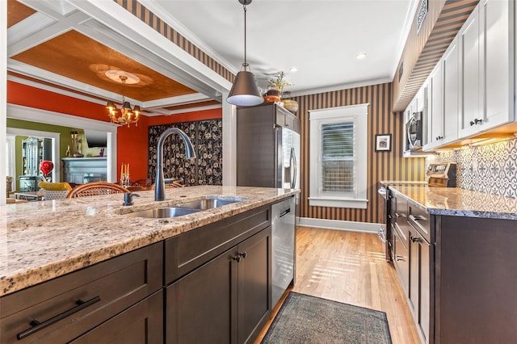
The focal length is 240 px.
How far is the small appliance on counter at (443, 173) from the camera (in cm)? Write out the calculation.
Edges: (427, 174), (456, 174)
Actual span ≈ 33.0 cm
Span in pixels = 456 − 427 = 29 px
Depth = focal length × actual span ÷ span in pixels = 240 × 33.0 ÷ 29 = 273.1 cm
